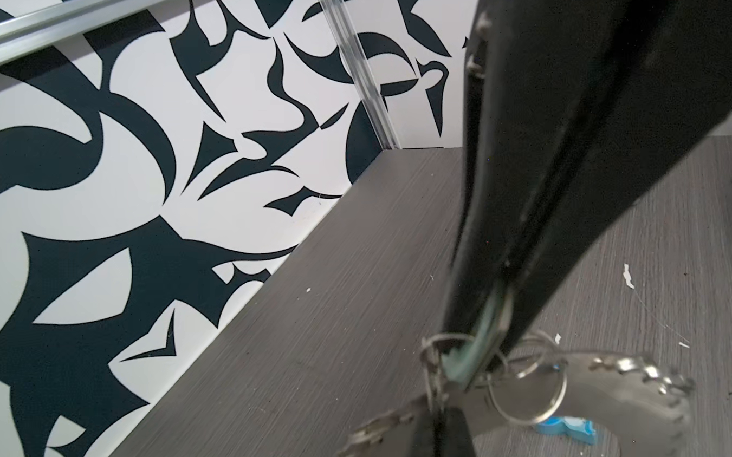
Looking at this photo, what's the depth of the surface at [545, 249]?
2.3 in

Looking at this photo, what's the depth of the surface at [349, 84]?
33.1 in

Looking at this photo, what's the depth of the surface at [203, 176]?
25.1 in

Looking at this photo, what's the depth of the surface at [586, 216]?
2.2 in

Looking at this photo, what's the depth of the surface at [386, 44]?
30.4 in

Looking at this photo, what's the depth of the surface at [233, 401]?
20.1 in

